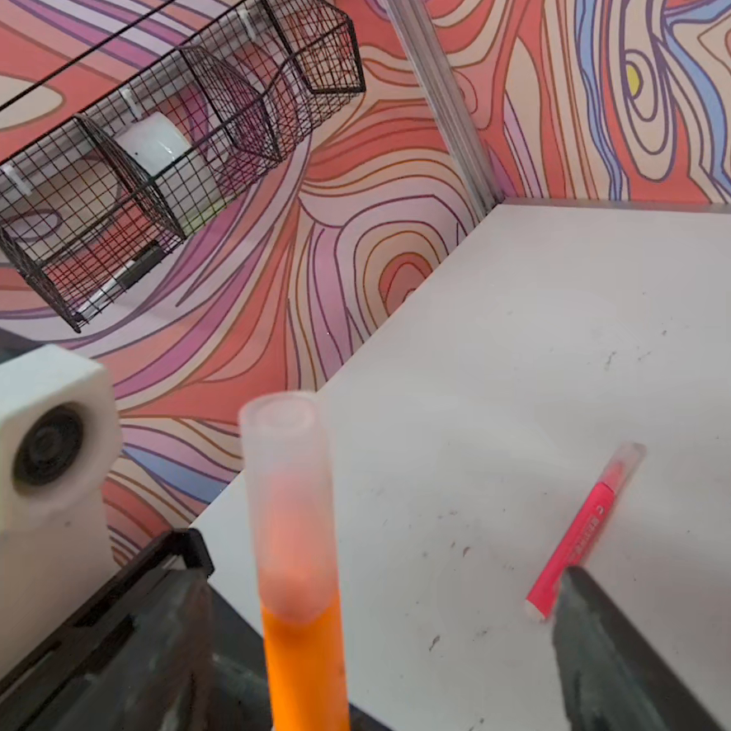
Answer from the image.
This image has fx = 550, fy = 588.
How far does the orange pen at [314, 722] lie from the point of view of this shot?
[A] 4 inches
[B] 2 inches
A
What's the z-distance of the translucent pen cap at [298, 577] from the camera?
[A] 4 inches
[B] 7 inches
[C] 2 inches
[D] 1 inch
A
